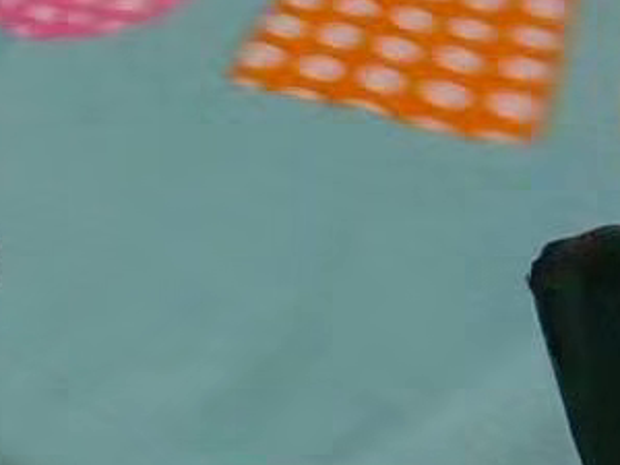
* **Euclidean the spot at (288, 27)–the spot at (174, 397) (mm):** 207
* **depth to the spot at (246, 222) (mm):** 301
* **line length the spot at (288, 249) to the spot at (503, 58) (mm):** 149
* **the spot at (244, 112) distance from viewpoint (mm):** 347
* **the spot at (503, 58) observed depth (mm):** 378
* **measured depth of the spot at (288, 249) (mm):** 292
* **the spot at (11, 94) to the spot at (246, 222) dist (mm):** 133
